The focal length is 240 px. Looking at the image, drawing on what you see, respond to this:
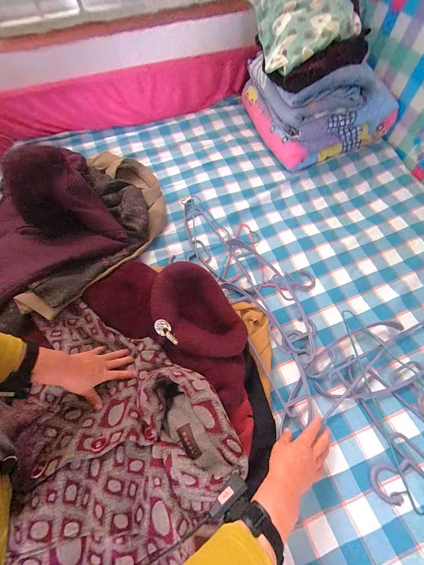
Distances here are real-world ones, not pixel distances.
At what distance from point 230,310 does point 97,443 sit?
36.4cm

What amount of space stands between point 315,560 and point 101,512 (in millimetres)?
383

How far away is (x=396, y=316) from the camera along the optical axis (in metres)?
0.610

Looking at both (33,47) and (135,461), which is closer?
(135,461)

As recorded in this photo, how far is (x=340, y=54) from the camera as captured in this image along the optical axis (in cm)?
71.1

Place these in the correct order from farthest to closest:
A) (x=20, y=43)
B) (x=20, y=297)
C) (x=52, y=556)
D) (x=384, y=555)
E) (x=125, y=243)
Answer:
(x=20, y=43) → (x=125, y=243) → (x=20, y=297) → (x=384, y=555) → (x=52, y=556)

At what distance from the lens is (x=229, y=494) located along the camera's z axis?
1.129 ft

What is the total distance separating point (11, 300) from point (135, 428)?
0.440 m

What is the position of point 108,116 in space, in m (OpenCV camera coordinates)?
(-0.418, -0.665, 1.001)

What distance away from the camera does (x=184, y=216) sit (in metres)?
0.804

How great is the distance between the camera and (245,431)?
1.493ft

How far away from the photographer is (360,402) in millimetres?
510

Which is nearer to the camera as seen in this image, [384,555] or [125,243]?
[384,555]

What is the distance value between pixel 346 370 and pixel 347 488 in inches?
9.12

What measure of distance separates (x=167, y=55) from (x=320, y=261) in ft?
3.327

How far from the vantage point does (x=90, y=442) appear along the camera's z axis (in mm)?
427

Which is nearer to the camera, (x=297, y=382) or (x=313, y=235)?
(x=297, y=382)

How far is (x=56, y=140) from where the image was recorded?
986mm

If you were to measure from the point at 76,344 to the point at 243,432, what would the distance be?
1.424ft

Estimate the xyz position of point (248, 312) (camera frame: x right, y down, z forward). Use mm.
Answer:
(98, 83, 633)

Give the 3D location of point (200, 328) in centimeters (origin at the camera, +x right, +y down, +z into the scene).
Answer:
(-2.5, 10.7, 53.3)

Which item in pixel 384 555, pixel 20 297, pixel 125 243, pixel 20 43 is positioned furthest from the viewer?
pixel 20 43

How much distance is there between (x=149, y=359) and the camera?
520mm
